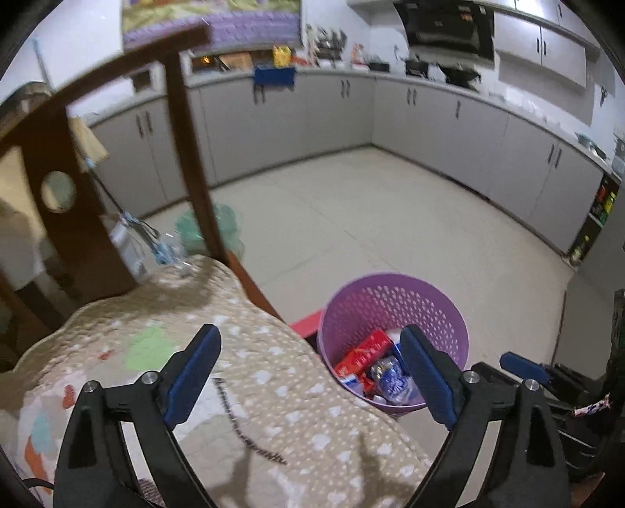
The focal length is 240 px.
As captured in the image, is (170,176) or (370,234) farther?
(170,176)

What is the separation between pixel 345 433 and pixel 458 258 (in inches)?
42.17

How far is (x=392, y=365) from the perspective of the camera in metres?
0.385

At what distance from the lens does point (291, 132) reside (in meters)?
1.579

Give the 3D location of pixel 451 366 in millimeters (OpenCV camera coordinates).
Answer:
(54, 41, 74)

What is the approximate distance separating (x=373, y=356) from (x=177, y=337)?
0.314 m

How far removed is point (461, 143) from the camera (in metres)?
1.373

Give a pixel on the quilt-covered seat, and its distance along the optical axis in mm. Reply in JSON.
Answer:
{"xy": [241, 390], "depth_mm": 221}

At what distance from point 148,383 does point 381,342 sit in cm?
39.0

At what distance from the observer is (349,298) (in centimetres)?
36.7

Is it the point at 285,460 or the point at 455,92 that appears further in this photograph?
the point at 455,92

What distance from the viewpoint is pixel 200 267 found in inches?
13.92

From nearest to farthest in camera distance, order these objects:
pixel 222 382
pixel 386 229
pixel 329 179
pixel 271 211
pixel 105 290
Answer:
pixel 222 382 < pixel 105 290 < pixel 386 229 < pixel 271 211 < pixel 329 179

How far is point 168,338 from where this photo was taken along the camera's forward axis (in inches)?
10.38

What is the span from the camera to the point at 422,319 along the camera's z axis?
372 mm

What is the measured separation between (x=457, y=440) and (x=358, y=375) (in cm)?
39.2

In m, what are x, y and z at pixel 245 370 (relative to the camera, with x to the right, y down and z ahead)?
(-0.072, 0.121, 0.238)

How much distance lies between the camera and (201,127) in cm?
117.8
